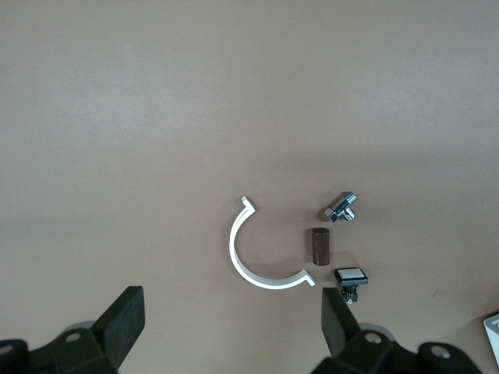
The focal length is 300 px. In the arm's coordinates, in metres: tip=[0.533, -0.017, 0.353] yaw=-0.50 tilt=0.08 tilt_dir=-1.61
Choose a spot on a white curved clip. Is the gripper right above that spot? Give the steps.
White curved clip: pixel (288, 282)
Where the gripper would land: (238, 193)
Offset right in the image: about 0.085 m
Offset up in the image: about -0.162 m
Image right, in the arm's axes = (cos(yaw), sin(yaw)) = (cos(-0.50), sin(-0.50)) = (0.878, -0.479)
Image up, in the arm's axes = (-sin(yaw), cos(yaw)) = (0.479, 0.878)
Move = offset right * image right + offset up * image up = 0.085 * (0.878, -0.479) + (-0.162) * (0.479, 0.878) = (-0.003, -0.183) m
New position = tip + move = (0.533, -0.017) + (-0.003, -0.183) = (0.530, -0.200) m
Distance to move = sqrt((-0.003)^2 + (-0.183)^2) = 0.183 m
Lined up (within 0.02 m)? 0.183 >= 0.02, so no
